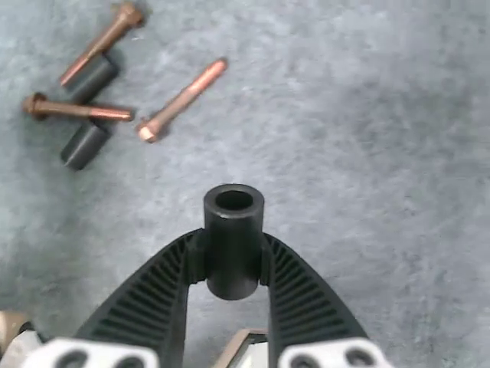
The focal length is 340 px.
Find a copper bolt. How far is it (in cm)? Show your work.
Position in the image: (150, 128)
Opposite edges: (141, 138), (219, 58)
Size in pixels = √((219 - 141)² + (138 - 58)²) = 112 px
Physical size ≈ 7.6 cm
Depth = focal length × physical size / size in pixels = 340 × 7.6 / 112 = 23.1 cm
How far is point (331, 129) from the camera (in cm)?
23.9
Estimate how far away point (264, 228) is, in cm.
25.0
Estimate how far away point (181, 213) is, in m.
0.254
